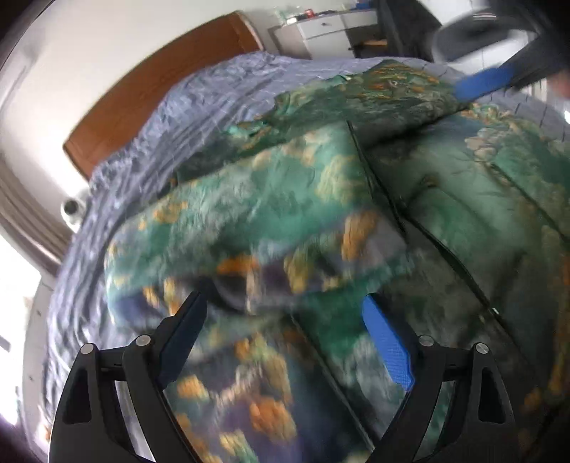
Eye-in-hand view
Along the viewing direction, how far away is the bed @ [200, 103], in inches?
roughly 40.4 in
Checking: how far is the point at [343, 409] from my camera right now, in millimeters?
roughly 95 mm
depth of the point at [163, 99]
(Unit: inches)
roughly 43.9 in
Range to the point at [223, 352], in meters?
roughly 0.131 m
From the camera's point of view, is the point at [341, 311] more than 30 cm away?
no
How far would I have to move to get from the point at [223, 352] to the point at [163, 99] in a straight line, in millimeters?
roughly 1597 mm
